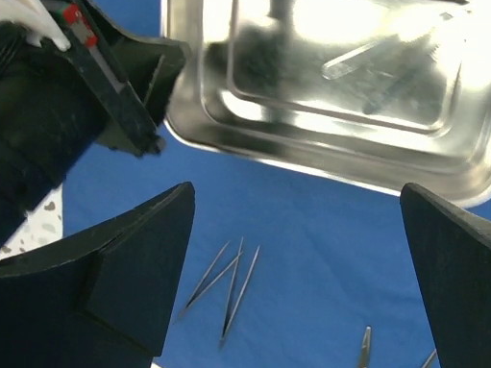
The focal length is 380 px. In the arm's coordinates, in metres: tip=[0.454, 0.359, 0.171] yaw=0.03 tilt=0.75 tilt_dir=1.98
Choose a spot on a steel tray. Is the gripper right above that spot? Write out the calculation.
Steel tray: at (368, 49)
Spot straight below the gripper: (362, 136)
Offset right in the image ≈ 0.003 m
Offset up in the image ≈ 0.063 m
Image right, in the arm's axes = (cos(yaw), sin(yaw)) = (cos(0.03), sin(0.03)) = (1.000, 0.030)
Image up, in the arm's axes = (-sin(yaw), cos(yaw)) = (-0.030, 1.000)
Move = offset right * image right + offset up * image up = 0.003 * (1.000, 0.030) + 0.063 * (-0.030, 1.000) = (0.001, 0.063) m
Goal = tip + move = (0.454, 0.359) + (0.001, 0.063) = (0.455, 0.422) m
Length of the move = sqrt(0.001^2 + 0.063^2) = 0.063 m
Lined up (within 0.02 m)? 0.063 >= 0.02, so no
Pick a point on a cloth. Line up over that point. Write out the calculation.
Cloth: at (334, 274)
Spot straight below the gripper: (362, 136)
Offset right in the image ≈ -0.022 m
Offset up in the image ≈ -0.121 m
Image right, in the arm's axes = (cos(yaw), sin(yaw)) = (cos(0.03), sin(0.03)) = (1.000, 0.030)
Image up, in the arm's axes = (-sin(yaw), cos(yaw)) = (-0.030, 1.000)
Move = offset right * image right + offset up * image up = -0.022 * (1.000, 0.030) + (-0.121) * (-0.030, 1.000) = (-0.018, -0.122) m
Goal = tip + move = (0.454, 0.359) + (-0.018, -0.122) = (0.436, 0.237) m
Length of the move = sqrt((-0.018)^2 + (-0.122)^2) = 0.123 m
Lined up already (within 0.02 m)? 0.123 >= 0.02, so no
